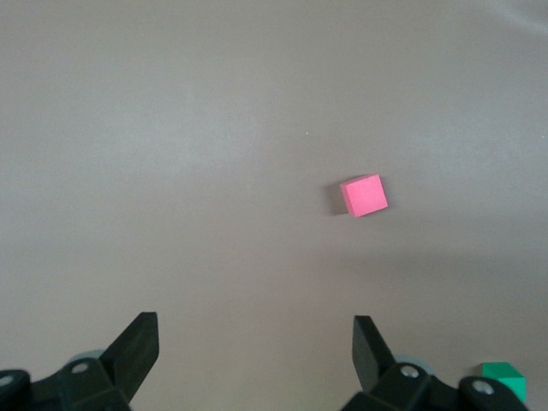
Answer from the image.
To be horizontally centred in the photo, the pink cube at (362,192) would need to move left.
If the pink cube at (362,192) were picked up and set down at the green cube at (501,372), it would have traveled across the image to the right.
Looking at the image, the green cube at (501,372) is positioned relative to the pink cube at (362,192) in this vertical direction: down.
